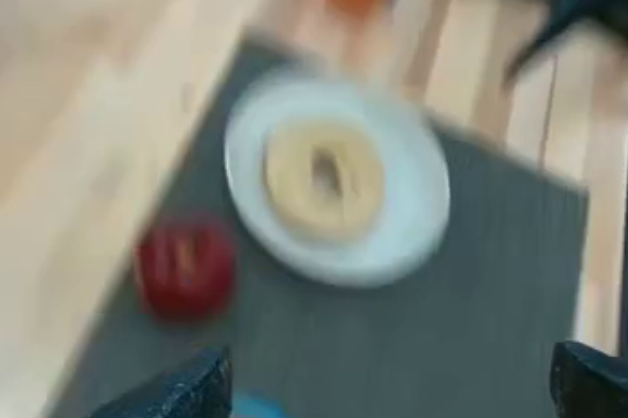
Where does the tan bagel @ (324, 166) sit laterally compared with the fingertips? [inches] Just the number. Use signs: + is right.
-0.9
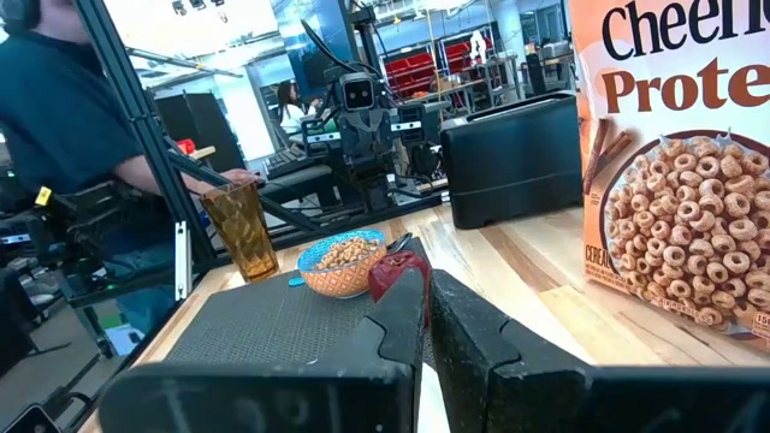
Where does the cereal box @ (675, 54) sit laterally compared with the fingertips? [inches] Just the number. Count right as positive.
+8.1
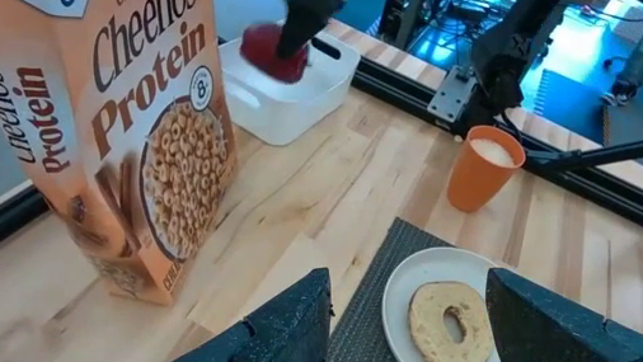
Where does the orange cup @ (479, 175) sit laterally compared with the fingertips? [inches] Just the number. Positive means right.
+4.9
